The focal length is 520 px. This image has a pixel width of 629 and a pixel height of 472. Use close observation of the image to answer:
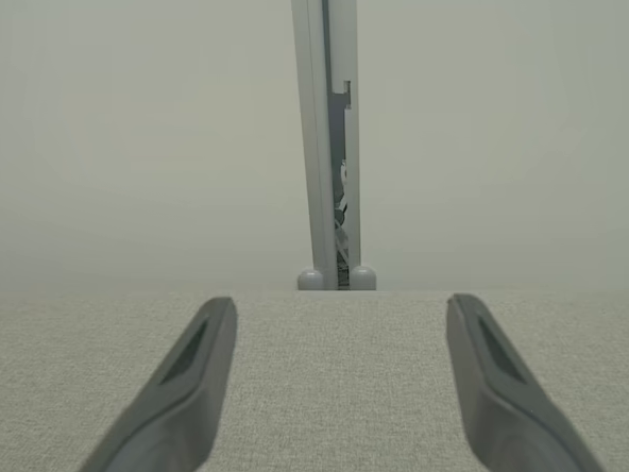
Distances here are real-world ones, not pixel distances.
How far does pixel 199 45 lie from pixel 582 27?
1.491ft

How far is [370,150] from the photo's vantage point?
69.9 centimetres

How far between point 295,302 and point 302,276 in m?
0.321

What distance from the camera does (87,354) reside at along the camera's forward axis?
380 millimetres

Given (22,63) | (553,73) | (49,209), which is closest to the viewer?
(553,73)

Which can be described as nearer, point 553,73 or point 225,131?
point 553,73

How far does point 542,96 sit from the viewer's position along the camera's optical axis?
644mm

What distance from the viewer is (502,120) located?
0.661 meters

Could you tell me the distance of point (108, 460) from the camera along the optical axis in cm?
6.7

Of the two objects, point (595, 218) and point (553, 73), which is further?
point (595, 218)

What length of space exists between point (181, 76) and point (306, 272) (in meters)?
0.315

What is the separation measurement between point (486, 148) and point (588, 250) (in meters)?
0.212

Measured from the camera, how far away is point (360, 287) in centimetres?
77.3

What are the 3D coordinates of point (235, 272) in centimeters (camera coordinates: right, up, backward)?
(-11.9, -5.6, -78.5)

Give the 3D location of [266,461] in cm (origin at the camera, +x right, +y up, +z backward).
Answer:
(-2.6, -12.0, -27.3)

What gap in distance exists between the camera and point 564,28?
609 millimetres

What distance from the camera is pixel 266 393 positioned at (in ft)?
1.069

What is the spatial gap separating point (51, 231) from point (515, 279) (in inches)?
26.66

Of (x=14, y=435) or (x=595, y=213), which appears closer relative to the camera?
(x=14, y=435)

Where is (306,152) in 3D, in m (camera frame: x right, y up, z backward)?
(-0.011, 0.110, -0.705)

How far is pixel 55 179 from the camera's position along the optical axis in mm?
743

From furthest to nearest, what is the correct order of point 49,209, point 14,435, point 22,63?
point 49,209, point 22,63, point 14,435

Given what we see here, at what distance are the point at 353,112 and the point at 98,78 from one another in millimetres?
325
